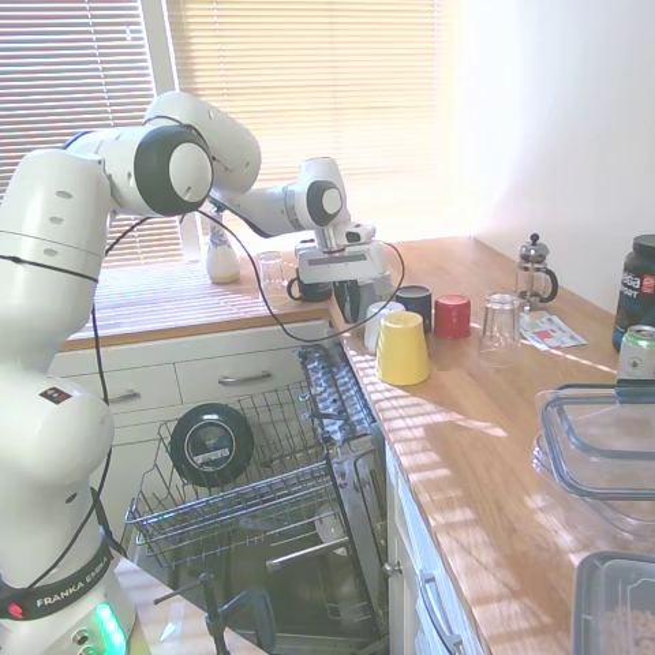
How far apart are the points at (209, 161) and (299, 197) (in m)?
0.333
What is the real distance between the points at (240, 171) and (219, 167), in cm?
3.9
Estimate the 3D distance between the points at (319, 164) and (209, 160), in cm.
41.1
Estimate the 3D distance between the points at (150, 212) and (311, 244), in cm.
52.6
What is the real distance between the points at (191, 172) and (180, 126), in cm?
6.7
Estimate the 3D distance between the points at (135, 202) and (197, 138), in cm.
10.5
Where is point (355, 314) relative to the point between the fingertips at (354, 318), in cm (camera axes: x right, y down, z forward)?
0.3, -0.9, -1.7
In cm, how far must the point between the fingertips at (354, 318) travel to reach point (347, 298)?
5.4
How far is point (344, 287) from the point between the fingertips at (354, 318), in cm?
7.5
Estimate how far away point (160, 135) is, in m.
0.598
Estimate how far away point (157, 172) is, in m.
0.592
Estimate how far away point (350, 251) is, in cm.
109.2
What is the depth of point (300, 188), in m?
0.970
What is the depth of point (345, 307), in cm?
116.3
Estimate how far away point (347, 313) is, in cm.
116.7
